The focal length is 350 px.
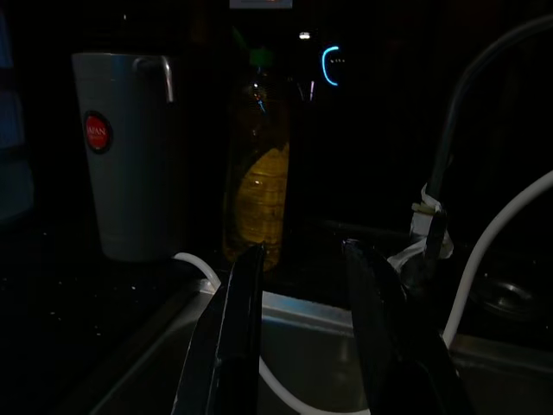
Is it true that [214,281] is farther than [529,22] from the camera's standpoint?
Yes

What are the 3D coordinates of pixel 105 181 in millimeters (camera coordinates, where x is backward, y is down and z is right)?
(-399, -20, -194)

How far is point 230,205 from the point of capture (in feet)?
1.474

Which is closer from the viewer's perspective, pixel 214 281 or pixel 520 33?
pixel 520 33

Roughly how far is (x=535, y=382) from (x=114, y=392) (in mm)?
395

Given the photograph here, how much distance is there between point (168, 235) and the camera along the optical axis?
43.3cm

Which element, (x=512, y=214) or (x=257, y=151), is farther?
(x=257, y=151)

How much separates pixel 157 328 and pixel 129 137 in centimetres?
20.4

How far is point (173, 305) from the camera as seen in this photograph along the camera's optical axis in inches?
15.25

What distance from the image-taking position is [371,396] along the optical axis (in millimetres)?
74

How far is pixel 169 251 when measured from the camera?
1.441 feet

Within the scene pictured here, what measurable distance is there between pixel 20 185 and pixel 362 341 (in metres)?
0.577

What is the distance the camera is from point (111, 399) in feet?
0.939

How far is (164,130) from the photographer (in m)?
0.392

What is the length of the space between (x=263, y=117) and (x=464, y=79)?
20.6 centimetres

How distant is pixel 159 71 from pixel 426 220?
0.328 m

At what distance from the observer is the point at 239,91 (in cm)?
39.5

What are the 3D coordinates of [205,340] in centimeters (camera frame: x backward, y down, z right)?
(-6.9, 2.8, -1.4)

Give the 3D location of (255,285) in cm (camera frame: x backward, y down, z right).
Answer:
(-8.4, 2.1, -0.5)

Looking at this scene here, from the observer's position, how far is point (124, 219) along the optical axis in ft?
1.339

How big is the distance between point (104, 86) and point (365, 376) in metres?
0.383

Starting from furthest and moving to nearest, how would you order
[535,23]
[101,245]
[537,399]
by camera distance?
[101,245] > [537,399] > [535,23]

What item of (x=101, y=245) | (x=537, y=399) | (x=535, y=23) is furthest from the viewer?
(x=101, y=245)
